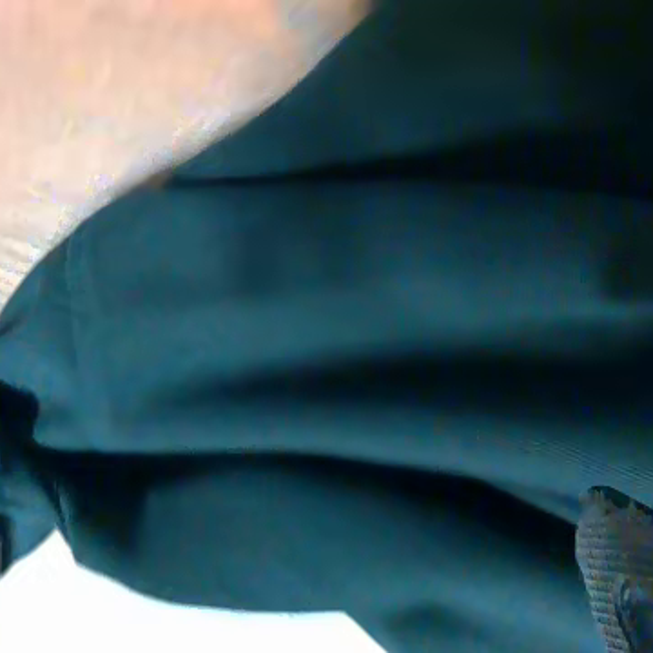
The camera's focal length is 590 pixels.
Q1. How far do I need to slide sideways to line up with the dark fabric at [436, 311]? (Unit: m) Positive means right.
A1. 0.038

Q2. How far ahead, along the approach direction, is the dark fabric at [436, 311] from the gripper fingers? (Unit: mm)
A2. 64

